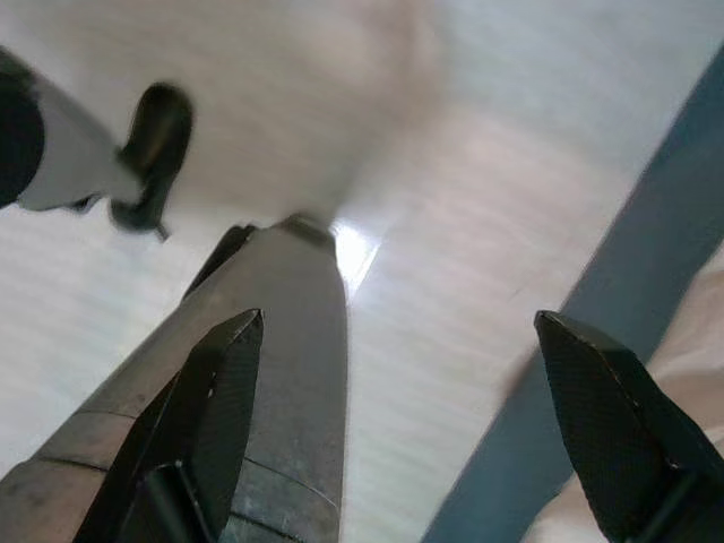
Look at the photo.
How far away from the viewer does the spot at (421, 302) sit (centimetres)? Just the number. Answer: 60.9
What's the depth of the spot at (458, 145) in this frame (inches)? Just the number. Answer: 22.8
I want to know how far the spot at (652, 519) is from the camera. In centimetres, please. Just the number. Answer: 7.1
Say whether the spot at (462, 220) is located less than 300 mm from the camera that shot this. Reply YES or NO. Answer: NO
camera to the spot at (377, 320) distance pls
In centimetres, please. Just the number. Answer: 60.9
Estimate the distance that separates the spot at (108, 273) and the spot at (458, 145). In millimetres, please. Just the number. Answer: 477
